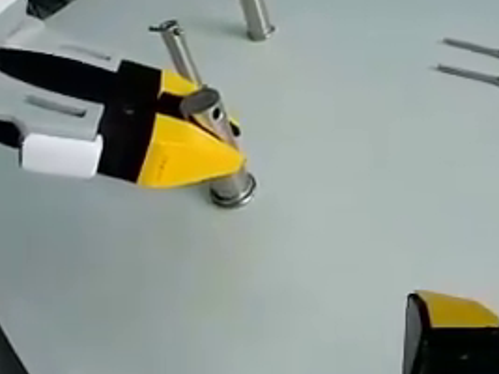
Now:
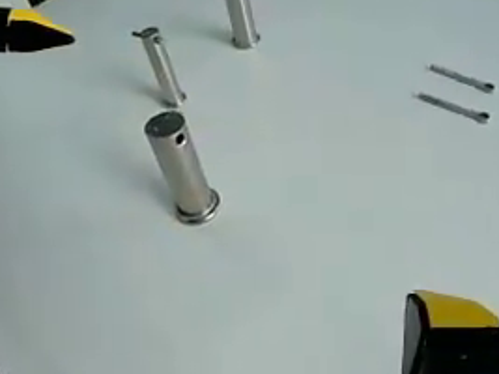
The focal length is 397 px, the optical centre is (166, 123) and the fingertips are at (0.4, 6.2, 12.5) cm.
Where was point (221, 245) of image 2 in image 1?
[253, 231]
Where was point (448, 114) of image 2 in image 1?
[468, 82]
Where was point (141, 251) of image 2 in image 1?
[171, 241]
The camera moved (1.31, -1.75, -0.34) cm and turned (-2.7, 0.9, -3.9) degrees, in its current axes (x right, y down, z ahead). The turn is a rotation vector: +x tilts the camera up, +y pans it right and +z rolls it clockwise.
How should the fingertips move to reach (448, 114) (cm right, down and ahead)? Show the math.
Same point in image 1: (468, 82)
Lens distortion: too large to triangulate
Estimated depth ~ 20.9 cm
Right of the camera ~ 18.2 cm
Down from the camera ~ -0.6 cm
Offset = (right, down, depth) - fingertips = (18.2, -0.6, 20.9) - (0.4, 6.2, 12.5) = (17.8, -6.8, 8.4) cm
Would the fingertips close on that exact spot? no
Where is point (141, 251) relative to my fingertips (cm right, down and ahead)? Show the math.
Same point in image 1: (171, 241)
Lens distortion: small
Without the rotation = (171, 241) rotated by (2.7, -0.9, 3.9) degrees = (157, 221)
Disparity in y = 221 - 251 = -30 px
Pixels from centre = 221 - 123 = 98 px
Depth = (focal length * move down - pixels from centre * move ahead) / disparity = (397 * (-1.75) - 98 * (-0.34)) / (-30) = (-694.75 - (-33.32)) / (-30) = -661.43 / (-30) = 22.0 cm
Right of the camera ~ -1.4 cm
Down from the camera ~ 7.4 cm
Offset = (right, down, depth) - fingertips = (-1.4, 7.4, 22.0) - (0.4, 6.2, 12.5) = (-1.8, 1.2, 9.5) cm
Would the fingertips close on that exact spot? no
